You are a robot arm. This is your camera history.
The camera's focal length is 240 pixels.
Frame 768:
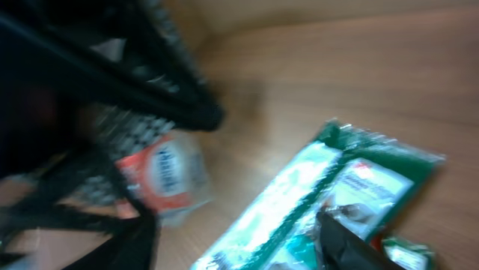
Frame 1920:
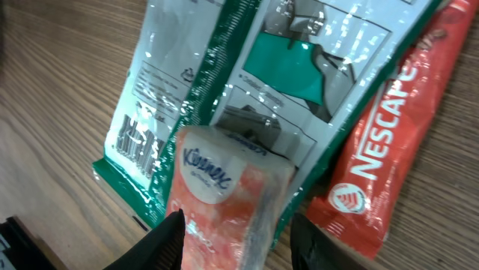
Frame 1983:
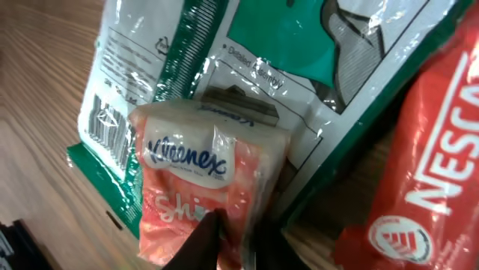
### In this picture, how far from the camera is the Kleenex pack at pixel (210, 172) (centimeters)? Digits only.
8.0

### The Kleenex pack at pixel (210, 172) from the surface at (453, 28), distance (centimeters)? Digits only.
7.4

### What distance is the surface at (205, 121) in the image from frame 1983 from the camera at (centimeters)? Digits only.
8.2

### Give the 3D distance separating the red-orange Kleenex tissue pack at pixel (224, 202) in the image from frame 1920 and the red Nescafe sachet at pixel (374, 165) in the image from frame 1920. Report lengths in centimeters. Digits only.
6.3

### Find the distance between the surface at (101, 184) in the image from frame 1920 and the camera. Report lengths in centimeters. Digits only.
21.2

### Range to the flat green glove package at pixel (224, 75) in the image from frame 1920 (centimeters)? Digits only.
12.5

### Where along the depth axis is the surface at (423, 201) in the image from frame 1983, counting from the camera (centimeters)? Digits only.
6.3

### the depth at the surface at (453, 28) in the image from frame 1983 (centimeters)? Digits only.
5.7

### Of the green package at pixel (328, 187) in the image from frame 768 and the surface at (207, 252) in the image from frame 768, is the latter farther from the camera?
yes

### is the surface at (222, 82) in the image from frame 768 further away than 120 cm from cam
no

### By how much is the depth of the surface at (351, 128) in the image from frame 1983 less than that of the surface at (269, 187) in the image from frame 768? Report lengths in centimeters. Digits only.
25.8

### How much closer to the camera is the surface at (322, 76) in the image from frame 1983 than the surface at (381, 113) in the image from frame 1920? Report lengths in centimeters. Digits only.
2.3

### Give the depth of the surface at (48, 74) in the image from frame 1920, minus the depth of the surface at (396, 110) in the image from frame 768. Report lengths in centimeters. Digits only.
-9.4

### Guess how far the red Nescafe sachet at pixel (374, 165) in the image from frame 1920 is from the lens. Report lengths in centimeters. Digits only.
9.6

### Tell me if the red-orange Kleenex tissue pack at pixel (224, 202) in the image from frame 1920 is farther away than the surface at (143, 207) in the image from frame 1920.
no

